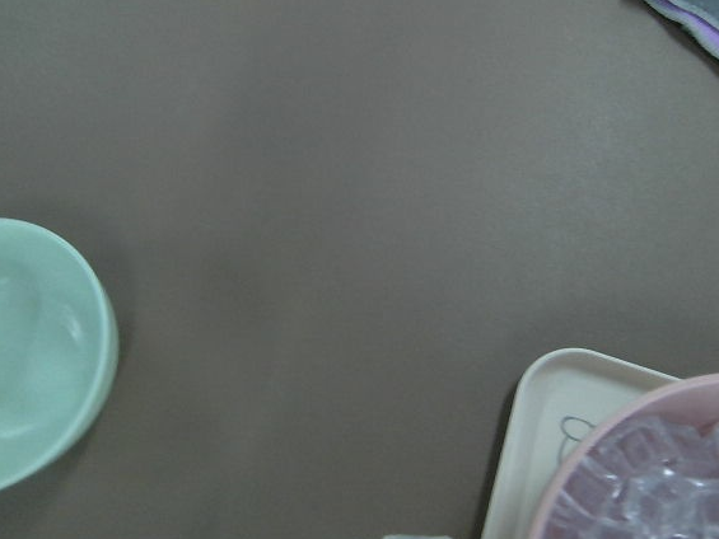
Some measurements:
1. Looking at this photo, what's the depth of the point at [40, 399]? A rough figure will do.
33 cm
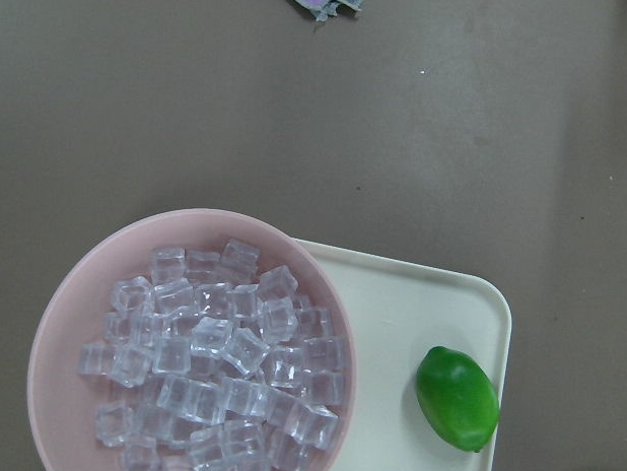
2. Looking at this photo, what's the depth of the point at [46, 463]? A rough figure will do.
27 cm
